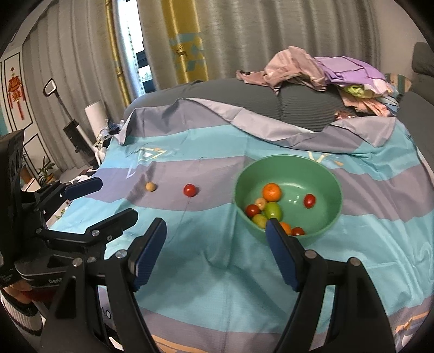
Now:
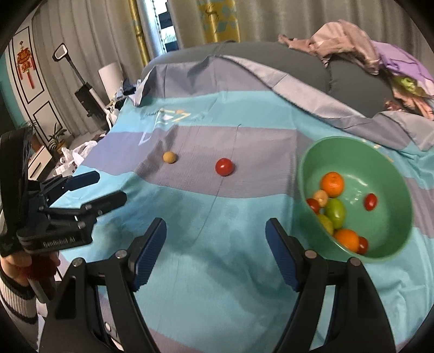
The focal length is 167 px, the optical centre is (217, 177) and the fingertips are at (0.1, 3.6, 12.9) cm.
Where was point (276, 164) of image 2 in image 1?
[227, 183]
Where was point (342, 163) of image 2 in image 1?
[280, 175]
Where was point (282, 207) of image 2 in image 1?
[228, 213]
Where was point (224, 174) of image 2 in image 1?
[190, 195]
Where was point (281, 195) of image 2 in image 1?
[228, 204]
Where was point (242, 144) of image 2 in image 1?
[203, 172]
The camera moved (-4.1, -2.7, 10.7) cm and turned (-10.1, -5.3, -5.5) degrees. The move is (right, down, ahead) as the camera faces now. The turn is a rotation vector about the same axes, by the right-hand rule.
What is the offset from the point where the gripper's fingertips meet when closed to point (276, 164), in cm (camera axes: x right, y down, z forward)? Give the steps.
Same point in image 1: (227, 183)
Lens distortion: too large to triangulate
Depth by eye ≈ 26.9 cm
Right of the camera ≈ 9.9 cm
Down from the camera ≈ -2.3 cm
Offset = (right, down, depth) − fingertips = (9.9, -2.3, 26.9) − (0.1, 3.6, 12.9) = (9.8, -5.9, 14.0) cm
Between the fingers? no
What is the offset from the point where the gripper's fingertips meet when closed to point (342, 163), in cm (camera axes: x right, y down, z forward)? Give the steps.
Same point in image 1: (280, 175)
Lens distortion: too large to triangulate
Depth by eye ≈ 23.1 cm
Right of the camera ≈ 21.7 cm
Down from the camera ≈ -2.5 cm
Offset = (right, down, depth) − fingertips = (21.7, -2.5, 23.1) − (0.1, 3.6, 12.9) = (21.6, -6.1, 10.2) cm
Between the fingers? no
